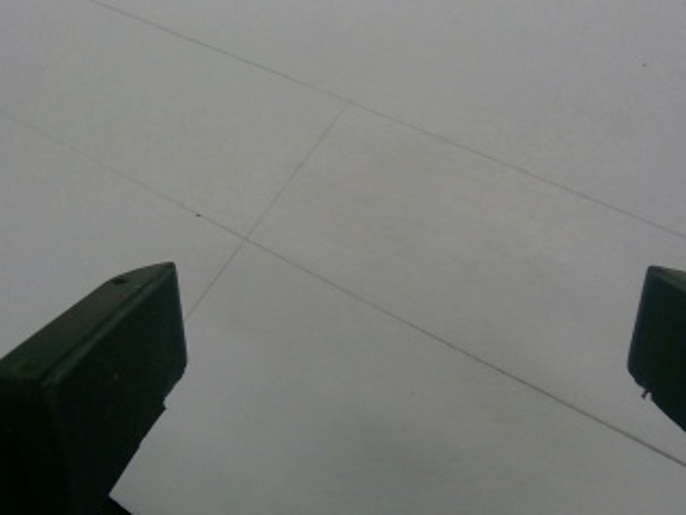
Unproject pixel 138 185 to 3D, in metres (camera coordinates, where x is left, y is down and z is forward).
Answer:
(0.099, -0.035, 0.229)

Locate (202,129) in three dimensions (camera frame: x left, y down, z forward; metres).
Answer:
(0.072, -0.066, 0.242)

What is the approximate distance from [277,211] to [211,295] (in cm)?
4.8

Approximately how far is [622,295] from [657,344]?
12.1cm

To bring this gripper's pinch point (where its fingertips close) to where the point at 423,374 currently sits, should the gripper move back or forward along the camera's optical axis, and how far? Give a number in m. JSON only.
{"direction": "forward", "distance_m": 0.069}

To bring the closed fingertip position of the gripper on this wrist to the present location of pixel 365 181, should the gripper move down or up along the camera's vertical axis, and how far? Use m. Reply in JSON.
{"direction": "up", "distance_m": 0.043}

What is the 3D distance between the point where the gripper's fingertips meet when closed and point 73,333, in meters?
0.069

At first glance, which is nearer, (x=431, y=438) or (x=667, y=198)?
(x=431, y=438)

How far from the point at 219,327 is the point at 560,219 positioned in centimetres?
15.6

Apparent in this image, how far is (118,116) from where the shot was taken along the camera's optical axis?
0.250 meters

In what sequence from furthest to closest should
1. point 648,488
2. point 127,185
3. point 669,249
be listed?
point 127,185
point 669,249
point 648,488

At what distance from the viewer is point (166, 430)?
0.180 m

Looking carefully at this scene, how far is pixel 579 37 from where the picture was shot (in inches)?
9.97

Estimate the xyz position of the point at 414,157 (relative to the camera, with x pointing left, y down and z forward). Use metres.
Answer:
(-0.035, -0.048, 0.225)

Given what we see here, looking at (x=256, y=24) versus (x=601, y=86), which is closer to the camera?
(x=601, y=86)

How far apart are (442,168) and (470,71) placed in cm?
6.6

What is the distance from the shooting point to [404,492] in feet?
0.538

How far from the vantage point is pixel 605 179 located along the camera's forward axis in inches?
8.36

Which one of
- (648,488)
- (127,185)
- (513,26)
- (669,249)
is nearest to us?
(648,488)

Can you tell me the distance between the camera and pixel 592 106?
0.759ft

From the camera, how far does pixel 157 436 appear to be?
179 mm

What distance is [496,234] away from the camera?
20.4 cm

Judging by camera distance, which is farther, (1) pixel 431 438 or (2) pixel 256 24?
(2) pixel 256 24

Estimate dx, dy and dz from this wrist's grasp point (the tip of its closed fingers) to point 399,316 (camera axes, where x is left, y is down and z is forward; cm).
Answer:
(-1.0, 1.8, 8.0)

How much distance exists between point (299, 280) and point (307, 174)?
0.055 m

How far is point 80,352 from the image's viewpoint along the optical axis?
2.45 inches

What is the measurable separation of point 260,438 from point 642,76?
0.845 feet
